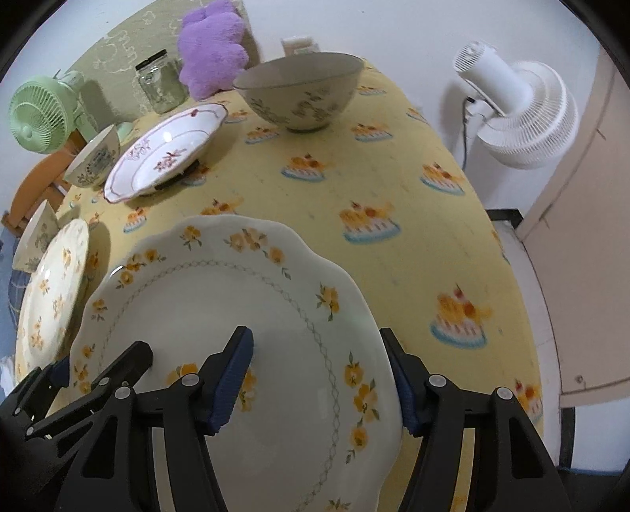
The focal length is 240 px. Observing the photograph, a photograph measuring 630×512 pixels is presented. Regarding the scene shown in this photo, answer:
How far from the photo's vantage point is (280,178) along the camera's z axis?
19.5 centimetres

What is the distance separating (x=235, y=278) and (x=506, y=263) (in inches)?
7.18

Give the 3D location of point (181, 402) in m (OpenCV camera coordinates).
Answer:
(-0.044, 0.047, 0.061)

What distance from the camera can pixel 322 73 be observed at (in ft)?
0.701

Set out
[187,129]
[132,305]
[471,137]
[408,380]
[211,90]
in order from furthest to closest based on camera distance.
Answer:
[471,137] > [211,90] > [187,129] > [132,305] > [408,380]

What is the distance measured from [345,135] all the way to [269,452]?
257mm

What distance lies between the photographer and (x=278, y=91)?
157 millimetres

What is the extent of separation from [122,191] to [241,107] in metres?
0.198

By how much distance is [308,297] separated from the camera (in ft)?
0.386

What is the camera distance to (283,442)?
9.6 cm

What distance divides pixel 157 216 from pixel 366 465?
0.821ft

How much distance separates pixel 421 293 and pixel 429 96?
59.4 cm

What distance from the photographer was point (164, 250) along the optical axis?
0.482 feet

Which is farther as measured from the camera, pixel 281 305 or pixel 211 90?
pixel 211 90

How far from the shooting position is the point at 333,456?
82 mm

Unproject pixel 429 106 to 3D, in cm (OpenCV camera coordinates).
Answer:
(29.8, -39.5, 49.9)

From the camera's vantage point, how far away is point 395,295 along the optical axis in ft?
0.439

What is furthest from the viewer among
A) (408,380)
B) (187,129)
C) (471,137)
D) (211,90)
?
(471,137)

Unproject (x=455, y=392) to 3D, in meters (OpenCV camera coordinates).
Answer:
(0.050, 0.047, 0.065)

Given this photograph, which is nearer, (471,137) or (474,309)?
(474,309)

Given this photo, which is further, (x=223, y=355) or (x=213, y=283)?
(x=213, y=283)

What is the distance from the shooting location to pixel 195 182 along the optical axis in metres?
0.214

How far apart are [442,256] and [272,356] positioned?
0.389 ft
